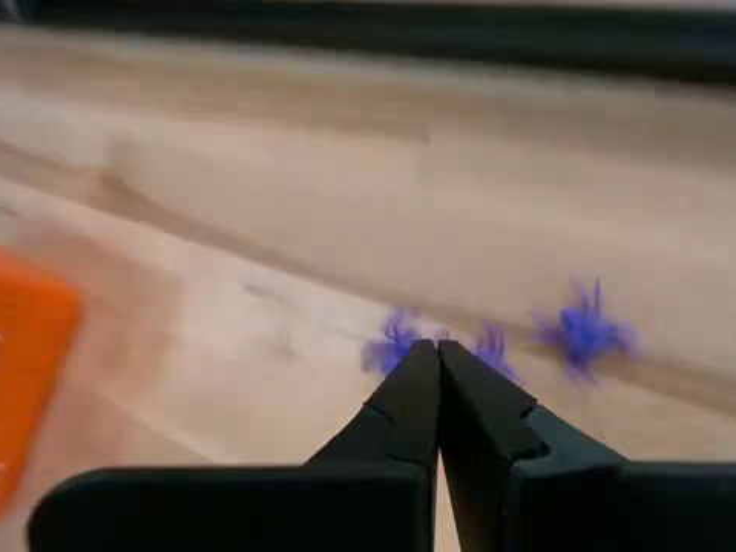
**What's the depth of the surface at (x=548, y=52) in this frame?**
16.8 cm

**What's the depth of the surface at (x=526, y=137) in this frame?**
17.8 cm

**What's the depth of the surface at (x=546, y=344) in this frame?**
16.5 cm

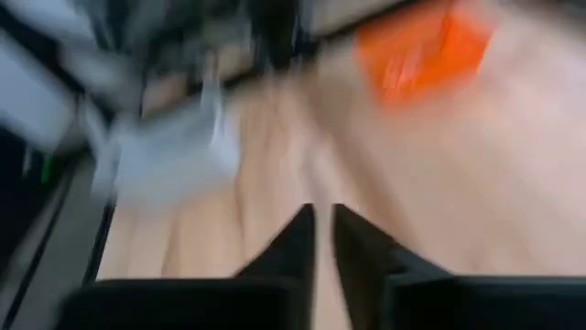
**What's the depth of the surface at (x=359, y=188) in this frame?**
34.2 cm

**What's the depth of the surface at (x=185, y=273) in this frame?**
35.1 cm

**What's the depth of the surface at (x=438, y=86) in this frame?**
39.8 cm

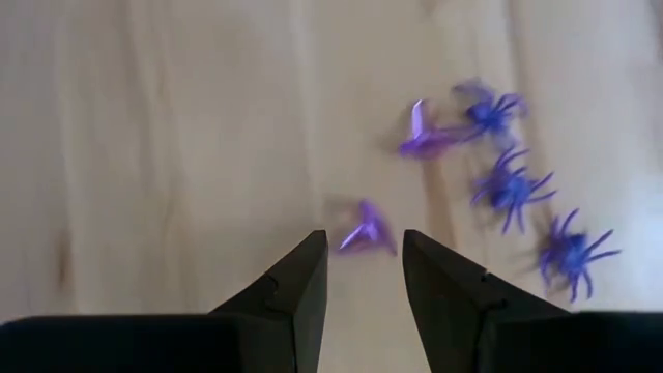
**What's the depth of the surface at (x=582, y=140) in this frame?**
13.8 cm

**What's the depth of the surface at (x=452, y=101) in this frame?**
13.5 cm

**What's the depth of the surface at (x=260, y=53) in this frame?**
13.1 cm

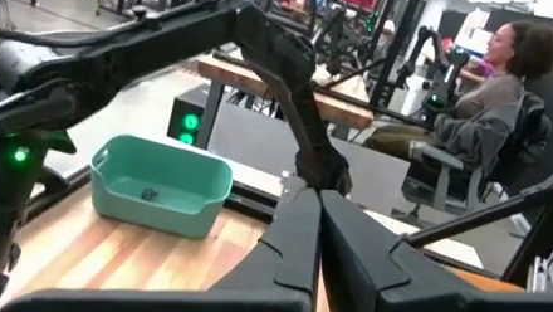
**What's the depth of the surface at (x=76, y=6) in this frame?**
531.7 cm

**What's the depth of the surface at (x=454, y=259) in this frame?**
74.6 cm

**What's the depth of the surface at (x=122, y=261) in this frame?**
54.1 cm

